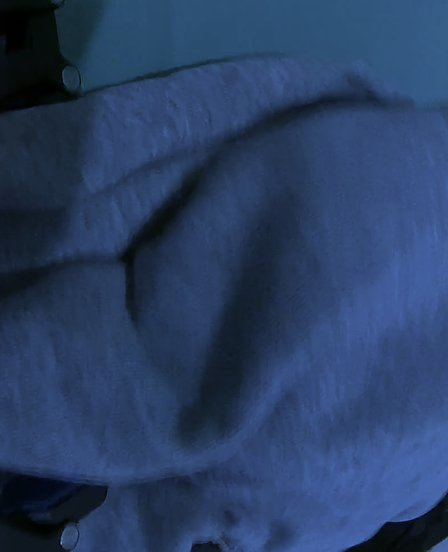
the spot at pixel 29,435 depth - 6.4 centimetres
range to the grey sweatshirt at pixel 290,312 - 8.3 centimetres
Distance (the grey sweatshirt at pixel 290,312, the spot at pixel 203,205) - 3.5 centimetres
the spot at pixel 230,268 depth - 9.0 centimetres
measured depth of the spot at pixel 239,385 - 8.2 centimetres
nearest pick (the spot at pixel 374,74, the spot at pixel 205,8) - the spot at pixel 205,8
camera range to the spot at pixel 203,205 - 9.1 centimetres
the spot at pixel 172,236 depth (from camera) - 8.9 centimetres
